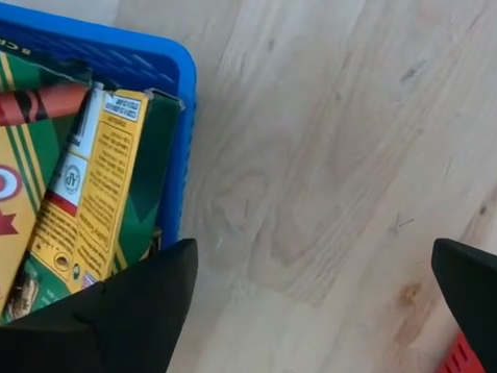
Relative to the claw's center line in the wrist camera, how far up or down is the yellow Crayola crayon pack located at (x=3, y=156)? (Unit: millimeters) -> 33 millimetres up
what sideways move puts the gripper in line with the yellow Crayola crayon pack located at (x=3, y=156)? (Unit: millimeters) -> 88 millimetres left
